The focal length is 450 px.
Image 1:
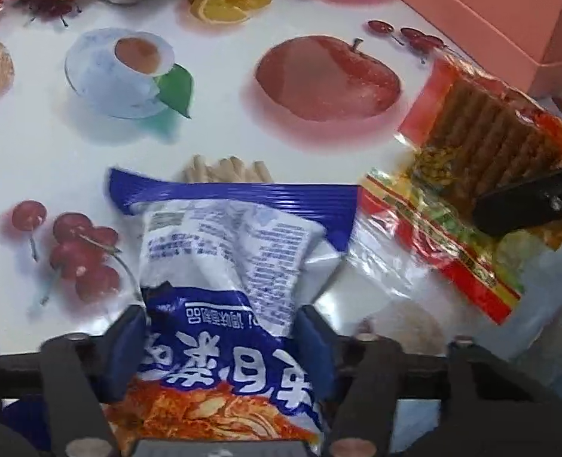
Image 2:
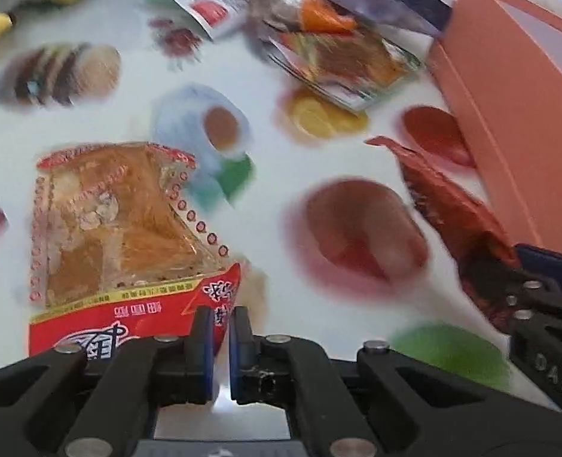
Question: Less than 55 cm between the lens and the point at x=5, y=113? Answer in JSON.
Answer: {"value": true}

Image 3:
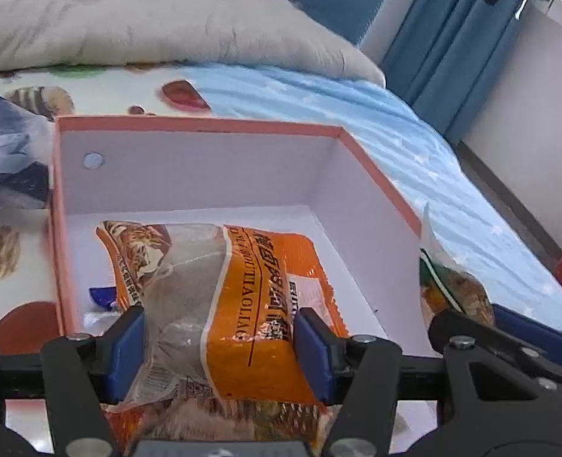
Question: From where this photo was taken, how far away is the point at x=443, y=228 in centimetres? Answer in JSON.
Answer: {"value_cm": 62.2}

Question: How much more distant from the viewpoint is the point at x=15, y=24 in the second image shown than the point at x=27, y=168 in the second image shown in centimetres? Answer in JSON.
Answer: {"value_cm": 9.4}

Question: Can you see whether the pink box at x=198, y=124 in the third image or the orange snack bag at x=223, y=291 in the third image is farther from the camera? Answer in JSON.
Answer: {"value": "pink box"}

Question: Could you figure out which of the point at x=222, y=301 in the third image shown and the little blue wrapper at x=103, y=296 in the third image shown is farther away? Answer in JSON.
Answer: {"value": "little blue wrapper at x=103, y=296 in the third image shown"}

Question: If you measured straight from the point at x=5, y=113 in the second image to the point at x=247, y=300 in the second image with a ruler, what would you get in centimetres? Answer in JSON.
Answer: {"value_cm": 20.7}

